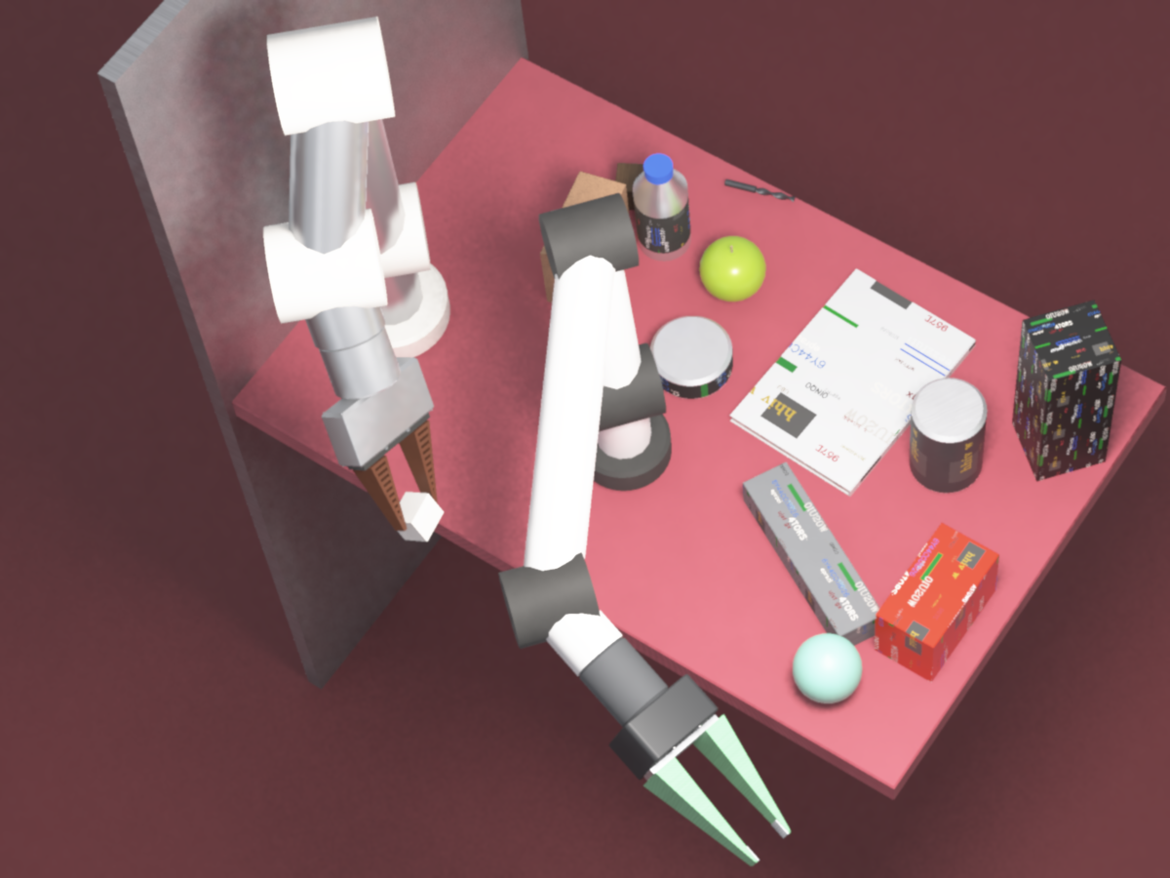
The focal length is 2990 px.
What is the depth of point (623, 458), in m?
3.016
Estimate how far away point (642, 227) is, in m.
3.139
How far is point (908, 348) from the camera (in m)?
3.086
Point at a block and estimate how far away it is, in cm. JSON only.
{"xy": [419, 516], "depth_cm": 285.2}
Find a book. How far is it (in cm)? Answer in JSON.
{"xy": [851, 381], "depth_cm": 307.0}
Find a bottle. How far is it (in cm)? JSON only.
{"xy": [662, 210], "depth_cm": 309.5}
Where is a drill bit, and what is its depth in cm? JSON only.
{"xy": [757, 189], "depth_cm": 320.6}
